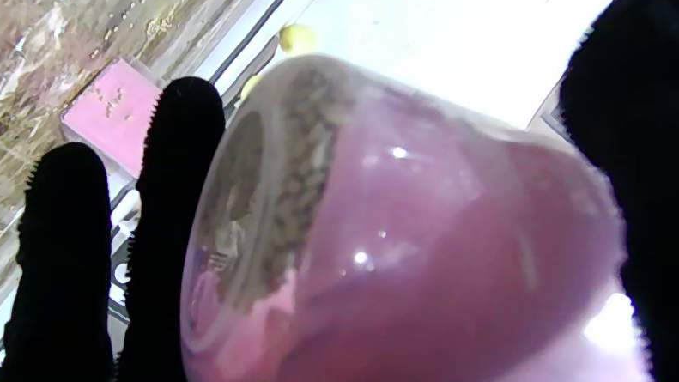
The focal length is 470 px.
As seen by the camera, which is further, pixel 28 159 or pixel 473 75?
pixel 473 75

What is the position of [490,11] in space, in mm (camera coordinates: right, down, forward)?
(176, -212, 578)

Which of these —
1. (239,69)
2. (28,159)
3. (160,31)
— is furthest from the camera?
(239,69)

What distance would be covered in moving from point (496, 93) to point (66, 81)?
48.0cm

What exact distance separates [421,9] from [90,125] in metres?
0.430

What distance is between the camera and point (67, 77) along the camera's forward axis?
0.702 ft

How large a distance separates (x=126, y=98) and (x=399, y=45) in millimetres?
371

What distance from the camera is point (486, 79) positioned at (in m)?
0.571

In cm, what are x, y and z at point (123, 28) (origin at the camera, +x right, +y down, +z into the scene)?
(-11.5, -8.7, 23.7)

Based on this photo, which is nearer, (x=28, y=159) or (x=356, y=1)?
(x=28, y=159)

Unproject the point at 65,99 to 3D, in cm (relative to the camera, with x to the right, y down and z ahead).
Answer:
(-14.3, -4.8, 22.9)

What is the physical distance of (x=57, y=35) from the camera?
180mm

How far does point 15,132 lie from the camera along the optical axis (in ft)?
0.668

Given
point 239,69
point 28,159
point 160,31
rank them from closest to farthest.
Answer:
point 28,159 → point 160,31 → point 239,69

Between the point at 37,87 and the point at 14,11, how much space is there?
5.7 cm

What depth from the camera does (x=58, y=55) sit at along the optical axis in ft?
0.626

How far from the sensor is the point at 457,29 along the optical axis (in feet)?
1.861

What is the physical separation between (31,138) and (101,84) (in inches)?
1.86

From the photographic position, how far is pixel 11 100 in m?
0.180

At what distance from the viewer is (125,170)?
253 millimetres

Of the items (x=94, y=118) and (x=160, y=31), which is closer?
(x=94, y=118)

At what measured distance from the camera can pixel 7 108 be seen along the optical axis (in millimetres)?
181

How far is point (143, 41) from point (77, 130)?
73mm
